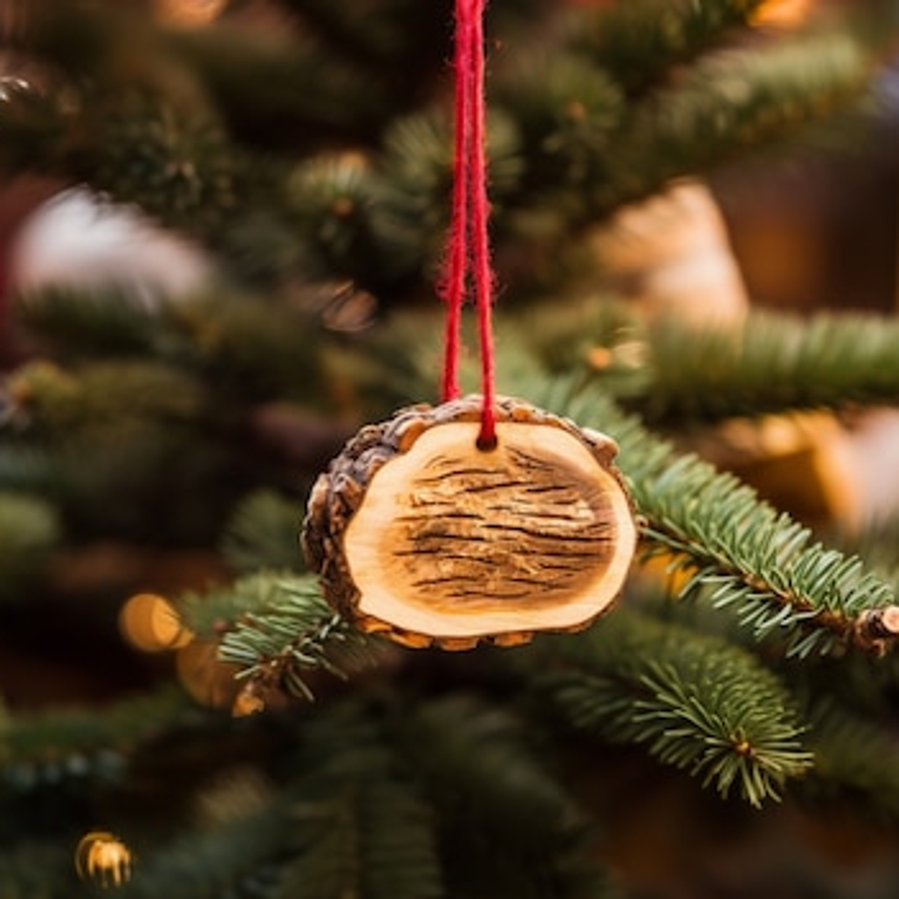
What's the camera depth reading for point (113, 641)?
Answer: about 70.5 centimeters
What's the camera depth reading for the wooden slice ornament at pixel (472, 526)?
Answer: about 44.4 centimeters
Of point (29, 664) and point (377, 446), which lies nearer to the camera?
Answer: point (377, 446)
